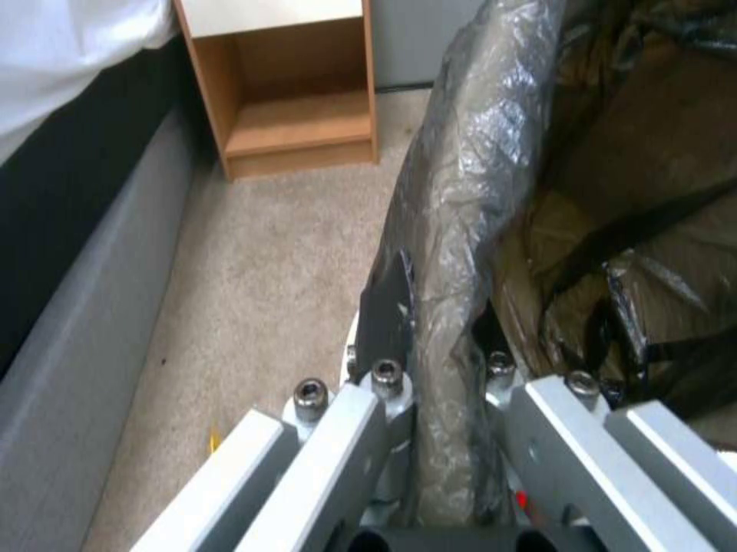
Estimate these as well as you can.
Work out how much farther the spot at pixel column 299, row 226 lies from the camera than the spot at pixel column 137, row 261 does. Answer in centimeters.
Just about 18.7 cm.
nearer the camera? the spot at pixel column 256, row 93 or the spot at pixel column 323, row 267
Going with the spot at pixel column 323, row 267.
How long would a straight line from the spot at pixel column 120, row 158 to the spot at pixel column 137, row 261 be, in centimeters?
It's about 12.8 cm.
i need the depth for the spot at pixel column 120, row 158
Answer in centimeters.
59.3 cm from the camera.
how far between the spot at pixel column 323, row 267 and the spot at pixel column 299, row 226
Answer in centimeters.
Around 11.6 cm, point to point.
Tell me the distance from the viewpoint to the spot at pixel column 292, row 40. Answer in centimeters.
103.6 cm.
